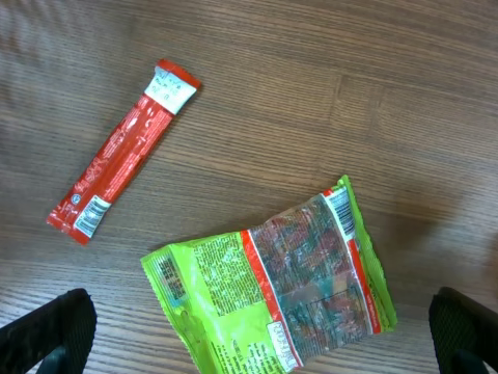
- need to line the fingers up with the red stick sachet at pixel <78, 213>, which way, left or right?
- Hmm, left.
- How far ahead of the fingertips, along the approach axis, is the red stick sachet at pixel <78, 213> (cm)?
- Close to 14.6 centimetres.
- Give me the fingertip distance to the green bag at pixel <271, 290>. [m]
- I'd put it at 0.174 metres.
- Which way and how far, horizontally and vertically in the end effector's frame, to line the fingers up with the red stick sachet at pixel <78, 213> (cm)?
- It's 13.9 centimetres to the left and 5.6 centimetres down.
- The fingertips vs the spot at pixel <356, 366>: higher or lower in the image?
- In the image, the fingertips appear higher than the spot at pixel <356, 366>.
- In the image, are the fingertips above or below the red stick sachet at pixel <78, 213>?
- The fingertips appear below the red stick sachet at pixel <78, 213> in the image.
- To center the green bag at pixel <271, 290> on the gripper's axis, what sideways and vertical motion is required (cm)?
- The sideways and vertical offset from the gripper's axis to the green bag at pixel <271, 290> is 0.6 centimetres to the right and 11.5 centimetres down.
